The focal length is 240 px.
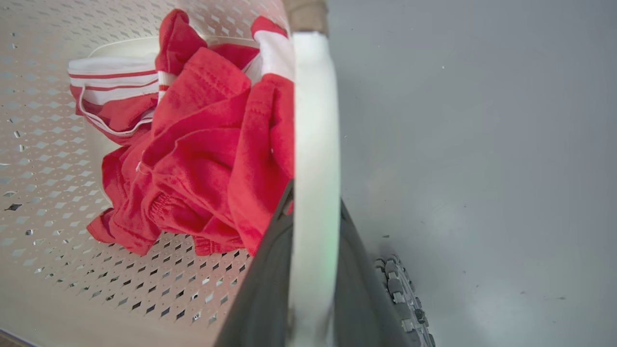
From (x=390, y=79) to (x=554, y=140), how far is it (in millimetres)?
271

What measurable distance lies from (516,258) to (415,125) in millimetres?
292

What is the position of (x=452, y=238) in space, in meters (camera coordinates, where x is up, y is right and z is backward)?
(-0.118, 0.261, -0.416)

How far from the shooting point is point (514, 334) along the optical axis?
421mm

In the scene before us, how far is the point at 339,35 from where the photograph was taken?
0.388 metres

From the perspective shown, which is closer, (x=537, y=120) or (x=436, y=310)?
(x=537, y=120)

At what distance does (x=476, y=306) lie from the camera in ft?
1.407

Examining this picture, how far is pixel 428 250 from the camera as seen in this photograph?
432 mm

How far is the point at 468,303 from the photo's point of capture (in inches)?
16.98

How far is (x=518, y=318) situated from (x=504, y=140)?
0.331 metres

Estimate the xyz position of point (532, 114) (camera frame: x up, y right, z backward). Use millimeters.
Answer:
(89, 349, -350)

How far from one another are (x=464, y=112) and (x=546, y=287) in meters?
0.345

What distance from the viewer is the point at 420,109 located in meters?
0.387

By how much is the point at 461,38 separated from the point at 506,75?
0.294 feet

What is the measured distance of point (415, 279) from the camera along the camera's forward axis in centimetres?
45.0

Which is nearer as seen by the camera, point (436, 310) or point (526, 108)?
point (526, 108)

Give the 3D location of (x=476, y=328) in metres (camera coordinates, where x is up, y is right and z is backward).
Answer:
(-0.301, 0.327, -0.438)

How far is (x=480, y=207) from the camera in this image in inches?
15.59

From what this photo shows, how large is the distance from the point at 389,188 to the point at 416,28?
0.862 ft

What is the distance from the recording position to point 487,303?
422 millimetres
